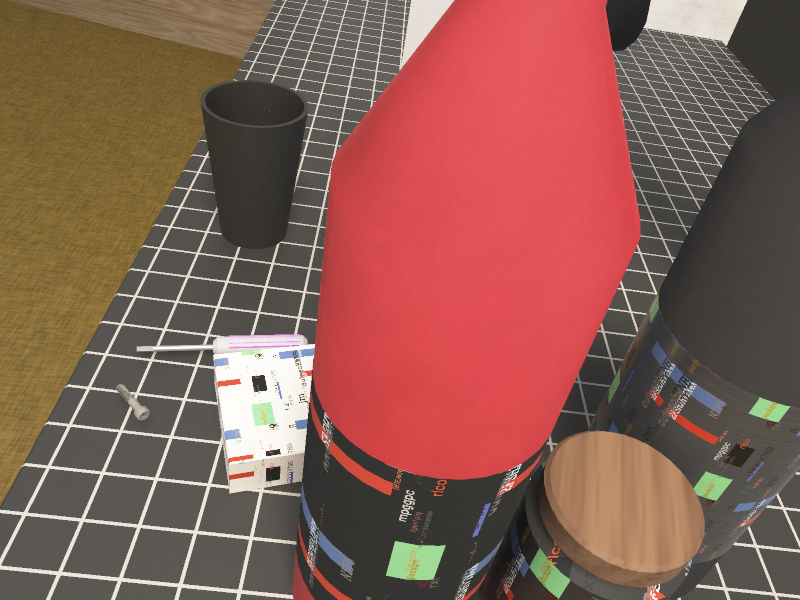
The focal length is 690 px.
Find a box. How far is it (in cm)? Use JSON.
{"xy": [264, 414], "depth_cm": 37.9}
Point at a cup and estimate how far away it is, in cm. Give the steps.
Location: (254, 157)
Opposite edges: (255, 80), (255, 248)
Size in pixels = 248 - 80 = 168 px
Physical size ~ 12.5 cm
Distance from the camera = focal length * physical size / size in pixels = 690 * 12.5 / 168 = 51.3 cm
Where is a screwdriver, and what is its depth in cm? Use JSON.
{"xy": [236, 344], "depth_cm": 43.5}
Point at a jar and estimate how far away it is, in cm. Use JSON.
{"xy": [599, 526], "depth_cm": 25.9}
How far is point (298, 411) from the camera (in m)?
0.38
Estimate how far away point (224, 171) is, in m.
0.48
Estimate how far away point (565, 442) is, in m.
0.29
